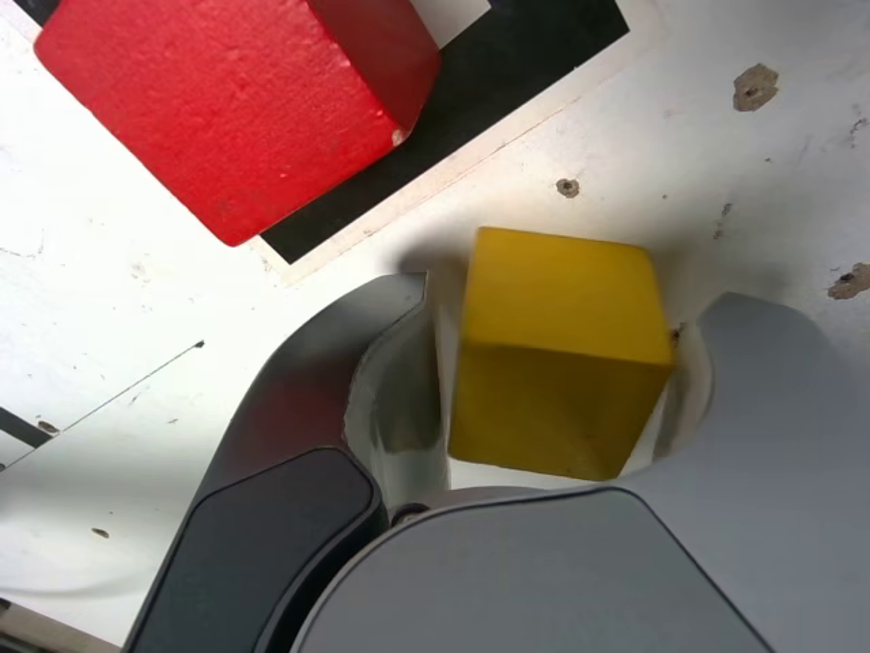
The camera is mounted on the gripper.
If a detector's box slid from the red cube at (252, 102) onto the yellow cube at (566, 353) by mistake, did it slide right or left? Answer: Right.
The yellow cube at (566, 353) is not as close as the red cube at (252, 102) to which side edge of the photo, left or right? Answer: Left.
